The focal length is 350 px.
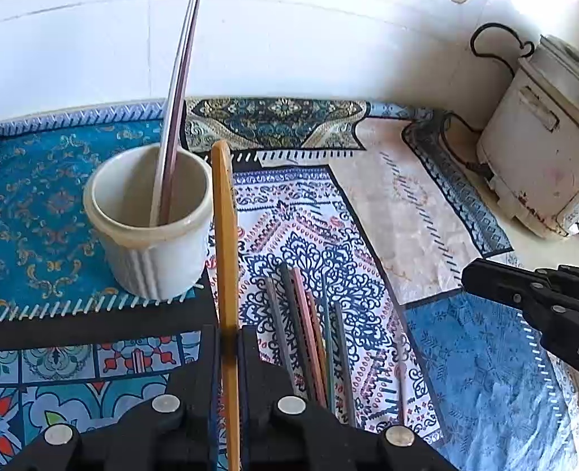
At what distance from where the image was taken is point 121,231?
0.193 metres

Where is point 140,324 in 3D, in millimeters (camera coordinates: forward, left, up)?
(252, 117, -71)

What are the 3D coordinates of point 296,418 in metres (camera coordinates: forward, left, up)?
(0.073, -0.003, -0.042)

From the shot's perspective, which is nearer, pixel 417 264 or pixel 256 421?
pixel 256 421

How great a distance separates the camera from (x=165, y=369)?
23.5 centimetres

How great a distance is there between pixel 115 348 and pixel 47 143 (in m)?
0.276

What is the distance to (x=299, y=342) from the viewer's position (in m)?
0.273

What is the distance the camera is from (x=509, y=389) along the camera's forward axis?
11.72 inches

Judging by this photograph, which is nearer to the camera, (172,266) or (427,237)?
(172,266)

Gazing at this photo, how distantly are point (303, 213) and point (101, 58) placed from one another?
280 millimetres

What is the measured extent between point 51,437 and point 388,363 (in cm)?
28.1

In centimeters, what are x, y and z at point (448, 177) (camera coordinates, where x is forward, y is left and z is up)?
(49.7, -25.0, 9.0)

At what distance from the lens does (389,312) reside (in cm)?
32.0

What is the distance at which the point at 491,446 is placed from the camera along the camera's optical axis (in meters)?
0.254

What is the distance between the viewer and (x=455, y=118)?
0.521 meters

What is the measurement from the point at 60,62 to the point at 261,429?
15.58 inches

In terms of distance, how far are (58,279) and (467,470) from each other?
410mm

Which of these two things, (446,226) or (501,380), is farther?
(446,226)

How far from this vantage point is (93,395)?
0.206 m

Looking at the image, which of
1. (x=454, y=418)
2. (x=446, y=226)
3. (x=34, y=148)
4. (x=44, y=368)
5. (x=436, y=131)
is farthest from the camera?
(x=436, y=131)

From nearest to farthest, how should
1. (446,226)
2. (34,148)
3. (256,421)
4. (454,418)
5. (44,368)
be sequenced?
(256,421) → (44,368) → (454,418) → (34,148) → (446,226)

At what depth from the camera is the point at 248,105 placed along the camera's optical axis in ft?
1.271

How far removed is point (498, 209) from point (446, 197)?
119mm
